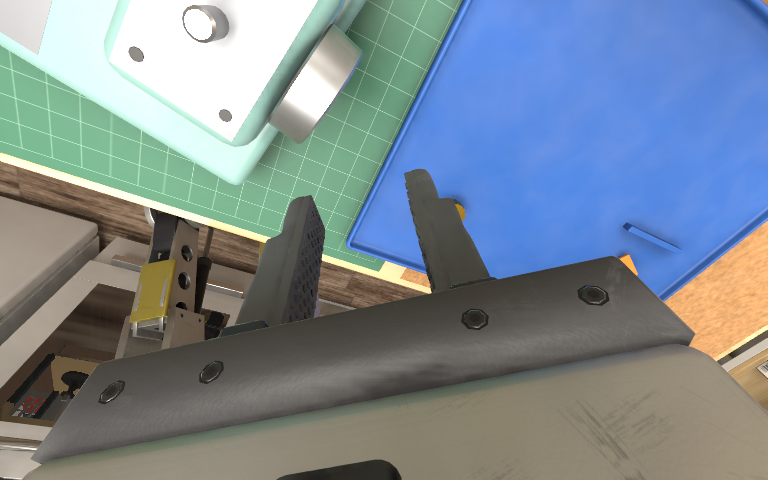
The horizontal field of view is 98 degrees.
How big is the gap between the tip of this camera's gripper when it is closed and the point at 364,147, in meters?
0.137

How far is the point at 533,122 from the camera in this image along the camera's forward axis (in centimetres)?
26.9

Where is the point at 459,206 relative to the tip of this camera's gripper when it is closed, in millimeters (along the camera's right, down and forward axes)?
(76, -13, 143)

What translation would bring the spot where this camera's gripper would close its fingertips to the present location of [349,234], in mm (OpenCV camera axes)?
(-23, 12, 164)

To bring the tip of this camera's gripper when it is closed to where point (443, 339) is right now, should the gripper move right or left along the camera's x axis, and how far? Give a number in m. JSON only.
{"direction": "right", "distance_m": 0.020}

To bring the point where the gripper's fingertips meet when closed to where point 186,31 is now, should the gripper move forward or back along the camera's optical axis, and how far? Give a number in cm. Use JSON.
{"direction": "back", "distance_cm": 2.6}

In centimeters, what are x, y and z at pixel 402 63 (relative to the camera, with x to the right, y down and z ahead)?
(1.3, -12.8, 24.1)

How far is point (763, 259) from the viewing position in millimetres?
383

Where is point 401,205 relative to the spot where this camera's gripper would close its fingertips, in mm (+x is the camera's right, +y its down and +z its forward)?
(26, -14, 154)

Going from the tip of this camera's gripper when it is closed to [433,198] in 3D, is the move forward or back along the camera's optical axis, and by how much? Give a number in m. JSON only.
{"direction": "back", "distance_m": 0.032}

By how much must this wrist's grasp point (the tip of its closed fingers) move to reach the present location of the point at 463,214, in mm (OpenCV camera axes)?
(81, -6, 148)

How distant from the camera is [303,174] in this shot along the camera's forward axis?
28.5cm

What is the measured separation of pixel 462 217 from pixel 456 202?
16mm

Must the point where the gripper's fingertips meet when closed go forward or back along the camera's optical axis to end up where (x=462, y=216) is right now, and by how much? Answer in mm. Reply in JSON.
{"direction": "forward", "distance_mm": 149}

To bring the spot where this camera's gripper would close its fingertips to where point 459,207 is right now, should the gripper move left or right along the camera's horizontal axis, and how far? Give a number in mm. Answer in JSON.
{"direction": "right", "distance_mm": 77}

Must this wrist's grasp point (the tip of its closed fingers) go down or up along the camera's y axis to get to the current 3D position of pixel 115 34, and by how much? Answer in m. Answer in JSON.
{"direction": "up", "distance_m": 0.069}

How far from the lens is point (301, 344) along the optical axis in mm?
64

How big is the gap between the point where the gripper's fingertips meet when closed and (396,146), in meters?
0.128
